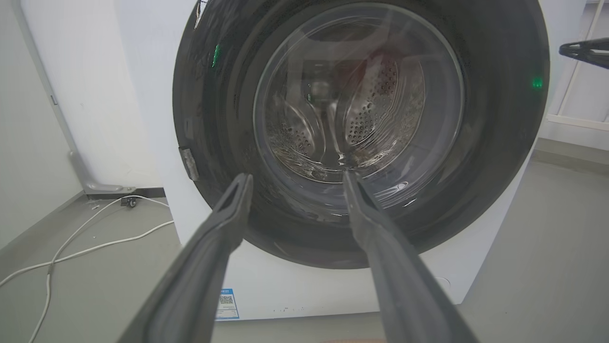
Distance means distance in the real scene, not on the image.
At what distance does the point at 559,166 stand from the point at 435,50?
1538 millimetres

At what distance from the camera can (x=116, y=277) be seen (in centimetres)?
69.3

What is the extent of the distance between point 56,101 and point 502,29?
4.380 feet

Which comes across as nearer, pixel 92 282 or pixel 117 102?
pixel 92 282

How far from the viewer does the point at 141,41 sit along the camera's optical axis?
0.915 feet

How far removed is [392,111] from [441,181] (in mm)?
138

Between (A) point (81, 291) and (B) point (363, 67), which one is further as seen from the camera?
(A) point (81, 291)

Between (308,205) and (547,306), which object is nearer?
(308,205)

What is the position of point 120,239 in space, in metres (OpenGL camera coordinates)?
(-0.665, -0.273, -0.839)

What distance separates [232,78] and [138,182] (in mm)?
1024

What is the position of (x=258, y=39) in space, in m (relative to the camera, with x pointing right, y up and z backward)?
(-0.052, 0.147, -0.274)

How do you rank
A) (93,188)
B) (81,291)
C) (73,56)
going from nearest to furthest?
1. (81,291)
2. (73,56)
3. (93,188)

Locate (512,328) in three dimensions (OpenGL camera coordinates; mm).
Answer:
(505, -393, -528)

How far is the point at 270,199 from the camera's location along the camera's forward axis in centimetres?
37.2

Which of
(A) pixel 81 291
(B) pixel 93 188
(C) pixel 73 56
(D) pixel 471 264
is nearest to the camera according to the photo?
(D) pixel 471 264

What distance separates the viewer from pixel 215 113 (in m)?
0.300

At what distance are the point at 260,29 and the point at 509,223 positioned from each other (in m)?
1.069

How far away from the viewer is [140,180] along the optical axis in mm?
1046

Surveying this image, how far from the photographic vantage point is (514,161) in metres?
0.332

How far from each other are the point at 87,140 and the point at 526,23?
4.411 feet

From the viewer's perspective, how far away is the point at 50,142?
0.859 m

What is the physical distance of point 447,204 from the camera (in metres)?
0.376

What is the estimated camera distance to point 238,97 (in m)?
0.304
